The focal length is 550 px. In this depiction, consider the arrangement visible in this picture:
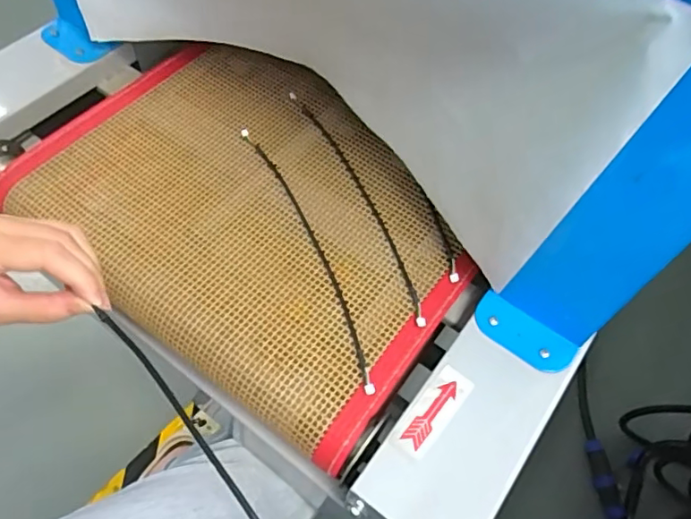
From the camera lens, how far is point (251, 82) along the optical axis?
1.837 ft

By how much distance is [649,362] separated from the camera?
3.900 ft

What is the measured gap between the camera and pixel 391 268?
0.47 m

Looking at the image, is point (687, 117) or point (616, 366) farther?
point (616, 366)

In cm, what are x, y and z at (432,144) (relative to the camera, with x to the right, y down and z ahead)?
(6.7, -8.8, 42.3)

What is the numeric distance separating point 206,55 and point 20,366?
2.601ft

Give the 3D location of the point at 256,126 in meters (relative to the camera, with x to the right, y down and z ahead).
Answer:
(-0.087, -0.130, 0.542)

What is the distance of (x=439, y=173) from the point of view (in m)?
0.43

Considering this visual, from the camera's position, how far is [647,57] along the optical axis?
0.24 metres

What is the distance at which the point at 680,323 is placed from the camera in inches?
44.95

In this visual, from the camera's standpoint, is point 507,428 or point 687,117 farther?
point 507,428

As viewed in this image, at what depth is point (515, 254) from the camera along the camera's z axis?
1.243 feet

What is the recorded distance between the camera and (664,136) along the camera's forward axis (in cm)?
25.9

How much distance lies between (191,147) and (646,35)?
0.41 meters

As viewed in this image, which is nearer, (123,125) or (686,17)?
(686,17)

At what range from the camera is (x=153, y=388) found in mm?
1093

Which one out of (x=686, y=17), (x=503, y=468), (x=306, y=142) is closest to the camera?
(x=686, y=17)

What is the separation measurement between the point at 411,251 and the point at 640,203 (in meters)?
0.21

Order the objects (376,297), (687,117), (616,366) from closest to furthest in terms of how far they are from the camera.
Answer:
(687,117)
(376,297)
(616,366)

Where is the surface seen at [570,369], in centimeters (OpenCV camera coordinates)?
(16.5, 8.1, 40.8)

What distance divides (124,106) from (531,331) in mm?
435

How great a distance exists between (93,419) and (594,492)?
92.7cm

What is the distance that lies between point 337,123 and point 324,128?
1.6cm
